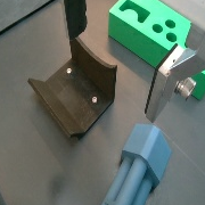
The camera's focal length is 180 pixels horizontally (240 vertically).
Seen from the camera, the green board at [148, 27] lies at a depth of 36.1 centimetres.
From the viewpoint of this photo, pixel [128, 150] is 25.8 centimetres away.
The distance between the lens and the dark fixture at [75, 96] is 33.9 centimetres.
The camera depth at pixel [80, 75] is 36.1 centimetres.
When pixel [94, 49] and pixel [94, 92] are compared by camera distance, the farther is pixel [94, 49].
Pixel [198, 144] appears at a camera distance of 30.8 centimetres.
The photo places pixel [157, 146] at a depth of 24.7 centimetres.
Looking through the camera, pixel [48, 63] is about 38.5 centimetres away.
